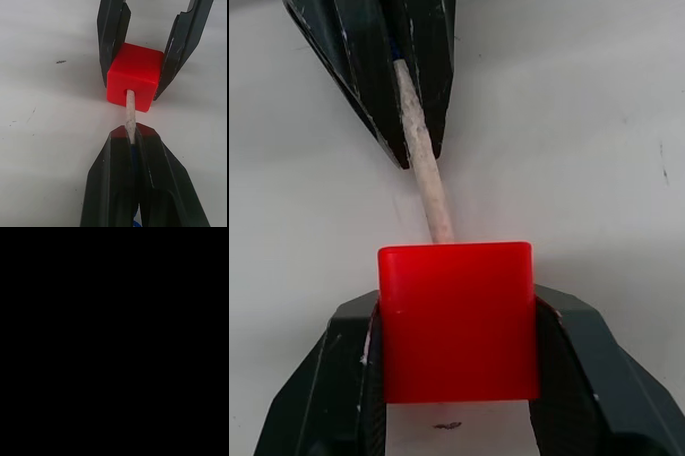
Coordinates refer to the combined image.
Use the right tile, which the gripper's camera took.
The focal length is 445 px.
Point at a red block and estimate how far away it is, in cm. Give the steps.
Position in the image: (457, 319)
Edge pixels: (455, 244), (461, 400)
Size in pixels = sqrt((461 - 455)^2 + (400 - 244)^2) = 156 px
Actual size ≈ 2.8 cm
Depth = focal length * actual size / size in pixels = 445 * 2.8 / 156 = 8.0 cm
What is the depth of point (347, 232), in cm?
10.3
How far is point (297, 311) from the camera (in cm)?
10.1
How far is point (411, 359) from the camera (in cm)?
8.0
